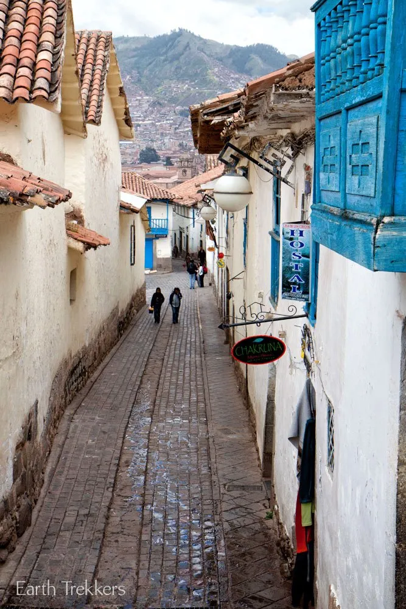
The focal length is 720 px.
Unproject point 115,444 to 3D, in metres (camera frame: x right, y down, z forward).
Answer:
(-1.34, 2.14, 10.94)

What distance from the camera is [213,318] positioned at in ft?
77.8

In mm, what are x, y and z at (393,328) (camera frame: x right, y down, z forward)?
(941, 119, 3535)

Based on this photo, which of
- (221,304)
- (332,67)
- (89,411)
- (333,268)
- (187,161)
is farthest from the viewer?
(187,161)

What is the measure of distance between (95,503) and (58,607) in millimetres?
2129

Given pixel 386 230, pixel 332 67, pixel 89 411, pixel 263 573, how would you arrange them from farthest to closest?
pixel 89 411
pixel 263 573
pixel 332 67
pixel 386 230

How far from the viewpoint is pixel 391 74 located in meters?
2.80

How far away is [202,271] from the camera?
33.3 m

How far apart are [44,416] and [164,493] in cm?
204

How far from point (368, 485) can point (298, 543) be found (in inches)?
99.8

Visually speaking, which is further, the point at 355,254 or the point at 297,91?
the point at 297,91

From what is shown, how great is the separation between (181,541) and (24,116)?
5.25 meters

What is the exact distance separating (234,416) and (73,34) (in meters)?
6.72

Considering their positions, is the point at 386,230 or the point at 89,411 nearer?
the point at 386,230

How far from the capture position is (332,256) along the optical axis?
18.0 ft

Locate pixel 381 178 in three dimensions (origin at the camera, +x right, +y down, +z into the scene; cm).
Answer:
(71, -50, 285)

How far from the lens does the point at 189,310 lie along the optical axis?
85.2 feet

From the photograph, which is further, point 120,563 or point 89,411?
point 89,411

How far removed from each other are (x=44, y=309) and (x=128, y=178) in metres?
27.3

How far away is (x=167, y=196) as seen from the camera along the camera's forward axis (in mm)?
41250

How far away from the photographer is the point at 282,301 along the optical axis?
8477 millimetres

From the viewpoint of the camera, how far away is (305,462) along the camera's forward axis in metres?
6.23

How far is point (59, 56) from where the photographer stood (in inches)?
333
